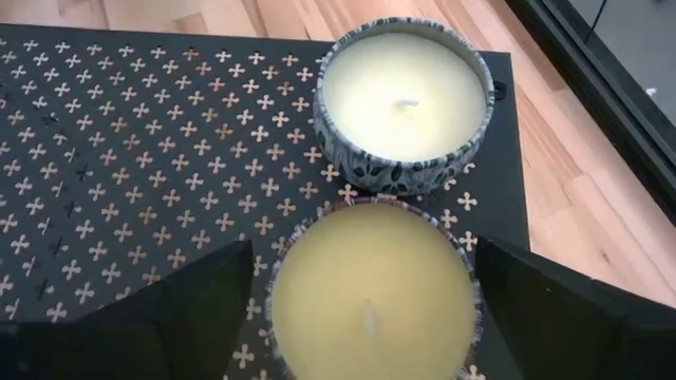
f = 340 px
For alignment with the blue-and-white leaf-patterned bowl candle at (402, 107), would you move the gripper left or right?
right
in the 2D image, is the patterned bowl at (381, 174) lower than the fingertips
no
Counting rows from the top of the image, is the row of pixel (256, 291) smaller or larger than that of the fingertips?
larger
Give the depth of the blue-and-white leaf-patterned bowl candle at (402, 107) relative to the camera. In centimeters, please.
around 11.4 centimeters
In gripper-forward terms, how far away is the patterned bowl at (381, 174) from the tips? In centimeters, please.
around 1.0 centimeters
